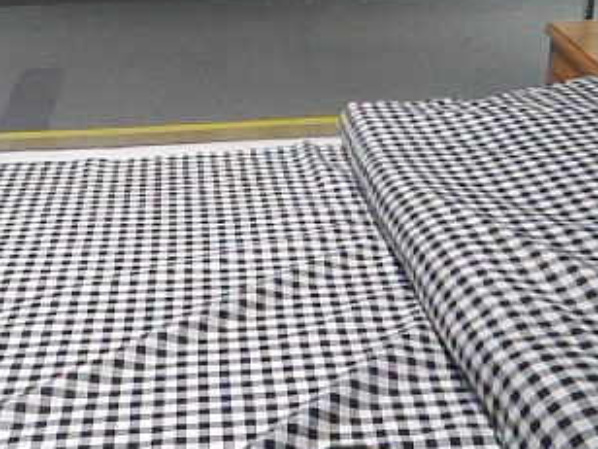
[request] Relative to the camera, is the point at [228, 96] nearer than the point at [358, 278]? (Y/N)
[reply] N
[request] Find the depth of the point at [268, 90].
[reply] 3484 mm
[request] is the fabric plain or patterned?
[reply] It's patterned, with small checks.
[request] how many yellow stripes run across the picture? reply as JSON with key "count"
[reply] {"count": 1}
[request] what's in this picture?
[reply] Black and white checked fabric lies spread out with a thicker, raised section of it on the right, with a grey area beyond and a bit of brown wooden furniture in the top right corner.
